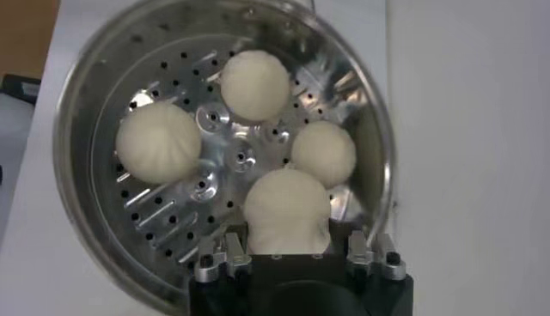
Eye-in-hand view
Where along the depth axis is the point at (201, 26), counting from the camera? About 11.8 in from the camera.
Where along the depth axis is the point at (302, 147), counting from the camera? About 12.2 in from the camera.
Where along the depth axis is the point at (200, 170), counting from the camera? About 11.6 in from the camera.
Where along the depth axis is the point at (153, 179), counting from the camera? About 10.0 in from the camera.
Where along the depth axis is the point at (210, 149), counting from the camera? About 11.8 in from the camera.
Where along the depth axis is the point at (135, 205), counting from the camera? About 10.4 in from the camera.
